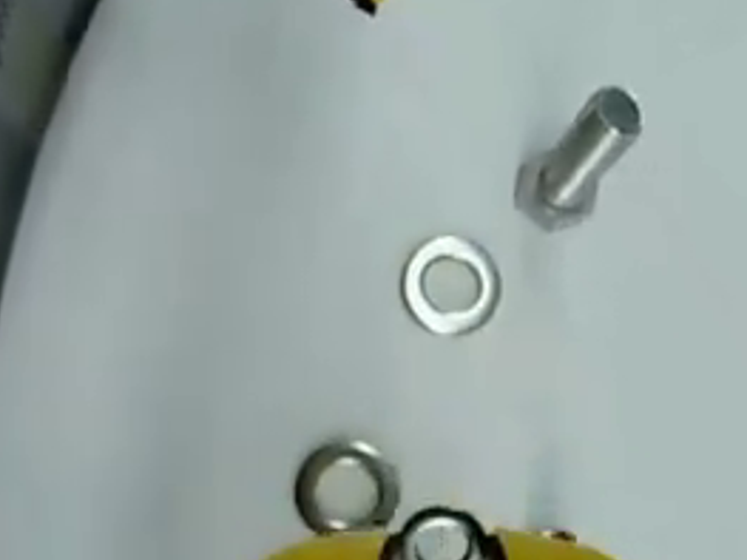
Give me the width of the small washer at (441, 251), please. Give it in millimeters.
To grasp the small washer at (441, 251), the gripper must open about 34 mm.
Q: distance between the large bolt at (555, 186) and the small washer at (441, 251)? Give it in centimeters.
The distance from the large bolt at (555, 186) to the small washer at (441, 251) is 4.7 cm.
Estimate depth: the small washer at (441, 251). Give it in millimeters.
In this image, the depth of the small washer at (441, 251) is roughly 220 mm.
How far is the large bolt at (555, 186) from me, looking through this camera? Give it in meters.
Measured from the camera, the large bolt at (555, 186) is 0.207 m away.
